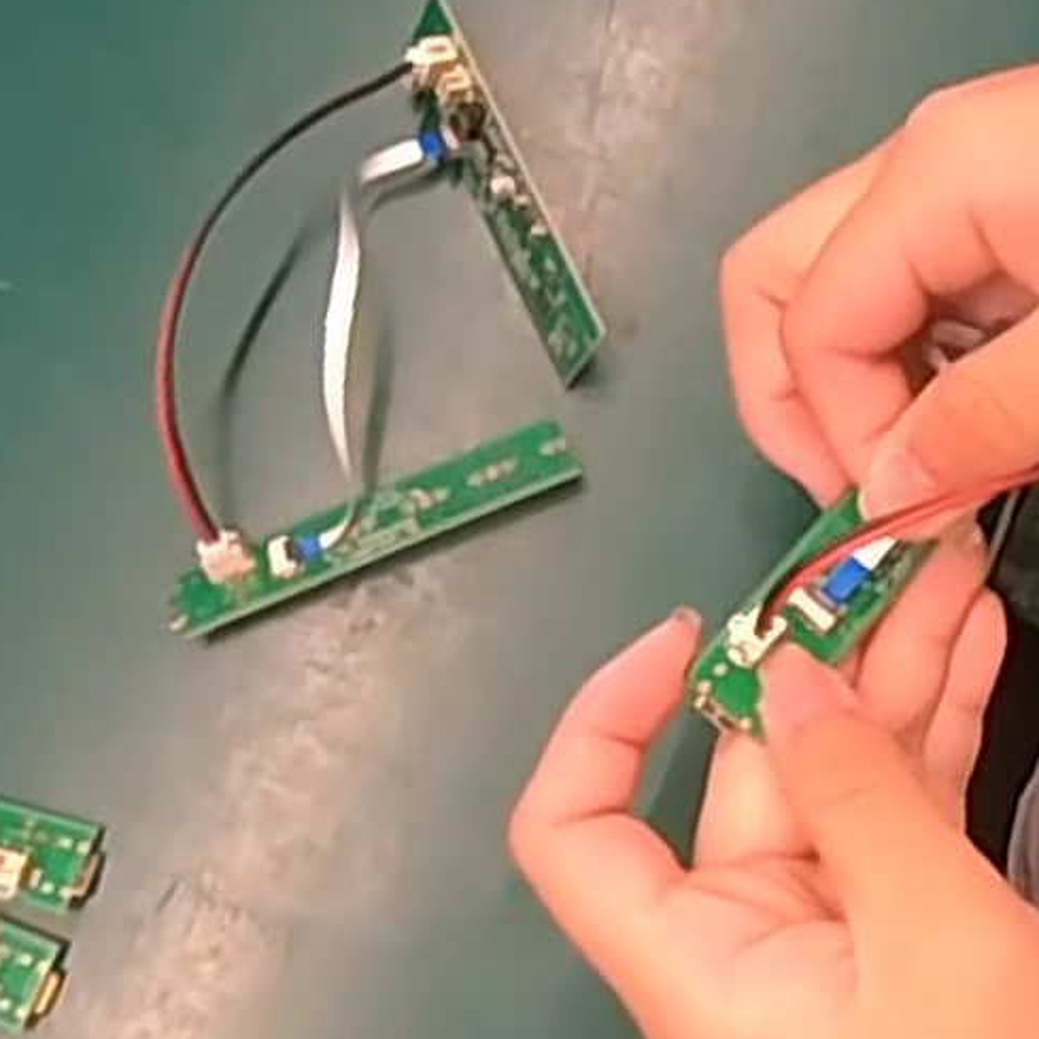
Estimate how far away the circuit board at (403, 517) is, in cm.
32.4
